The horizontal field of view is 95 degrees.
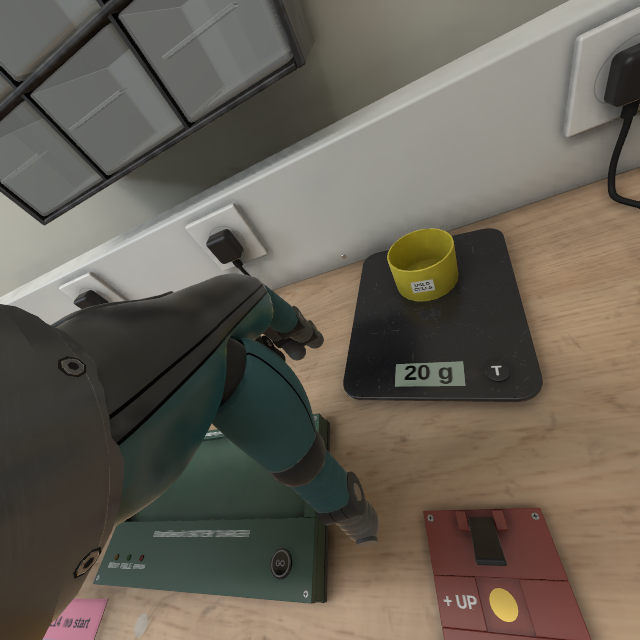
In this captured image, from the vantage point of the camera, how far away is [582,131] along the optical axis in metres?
0.299

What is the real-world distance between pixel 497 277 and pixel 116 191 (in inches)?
24.32

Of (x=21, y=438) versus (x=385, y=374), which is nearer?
(x=21, y=438)

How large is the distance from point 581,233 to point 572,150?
0.307 ft

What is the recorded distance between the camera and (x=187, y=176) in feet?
1.631

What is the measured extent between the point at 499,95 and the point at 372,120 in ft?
0.403

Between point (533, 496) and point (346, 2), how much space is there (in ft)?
1.713

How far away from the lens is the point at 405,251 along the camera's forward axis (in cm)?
34.8

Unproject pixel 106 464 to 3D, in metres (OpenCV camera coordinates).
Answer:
(-0.034, 0.023, 0.046)

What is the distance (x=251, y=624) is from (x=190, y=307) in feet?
0.912

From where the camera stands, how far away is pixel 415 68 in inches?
14.99

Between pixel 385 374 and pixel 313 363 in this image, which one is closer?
pixel 385 374

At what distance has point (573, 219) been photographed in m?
0.327

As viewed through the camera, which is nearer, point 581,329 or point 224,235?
point 581,329

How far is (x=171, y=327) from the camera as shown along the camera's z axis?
0.070 meters

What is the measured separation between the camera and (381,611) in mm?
198

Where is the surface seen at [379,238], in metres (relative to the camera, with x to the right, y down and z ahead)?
(0.084, -0.115, 0.412)

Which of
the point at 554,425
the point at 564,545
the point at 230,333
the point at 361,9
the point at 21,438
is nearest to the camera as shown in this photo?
the point at 21,438

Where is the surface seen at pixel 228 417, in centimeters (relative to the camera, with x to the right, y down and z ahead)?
(-2.7, 2.9, 8.6)

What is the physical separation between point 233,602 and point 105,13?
495 mm

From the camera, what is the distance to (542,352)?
0.256m

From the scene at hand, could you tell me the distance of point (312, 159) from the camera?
33.7 centimetres

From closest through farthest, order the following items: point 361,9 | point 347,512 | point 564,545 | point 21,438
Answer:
point 21,438 < point 347,512 < point 564,545 < point 361,9
